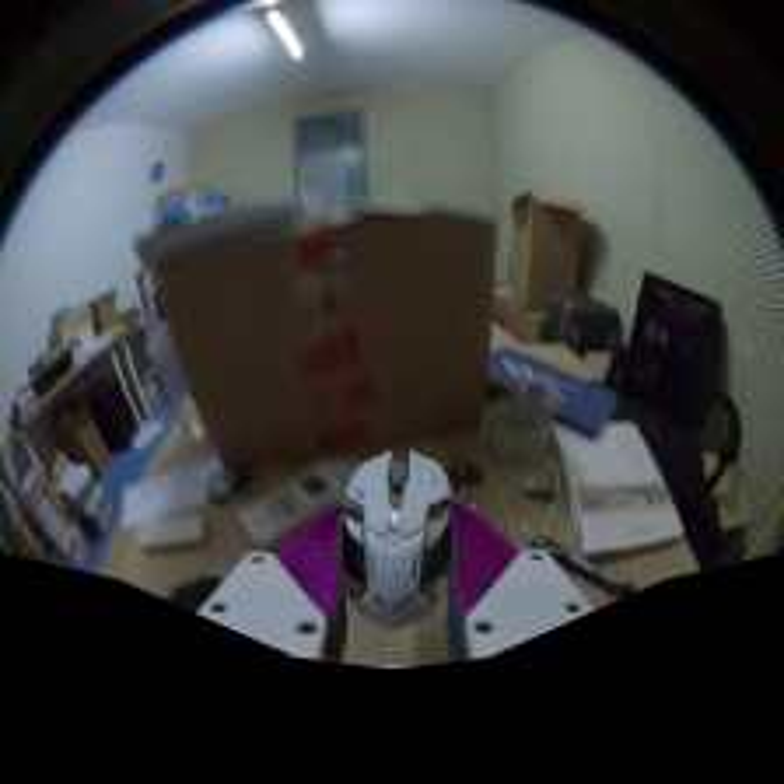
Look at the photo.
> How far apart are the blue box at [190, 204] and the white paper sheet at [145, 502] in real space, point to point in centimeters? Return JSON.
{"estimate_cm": 339.3}
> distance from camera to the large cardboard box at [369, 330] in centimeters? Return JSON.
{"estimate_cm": 35.0}
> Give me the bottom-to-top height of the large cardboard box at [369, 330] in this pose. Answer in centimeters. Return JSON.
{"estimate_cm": 32.6}
